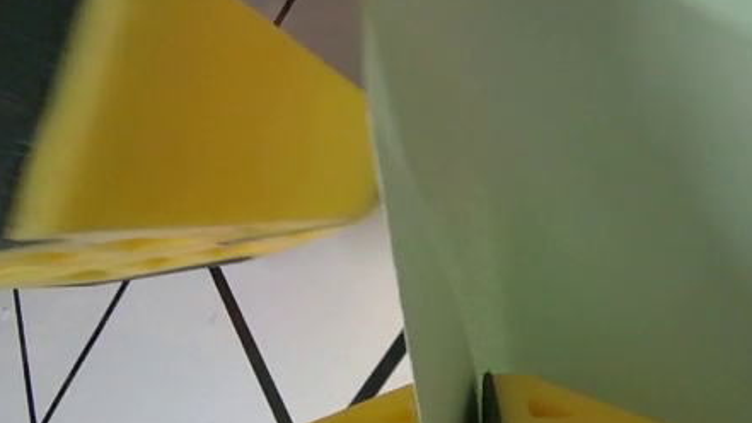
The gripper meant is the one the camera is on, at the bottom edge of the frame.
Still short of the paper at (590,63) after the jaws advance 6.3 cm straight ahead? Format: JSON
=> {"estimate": false}
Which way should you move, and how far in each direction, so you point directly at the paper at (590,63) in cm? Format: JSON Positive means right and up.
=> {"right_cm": 2.0, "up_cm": 3.7}
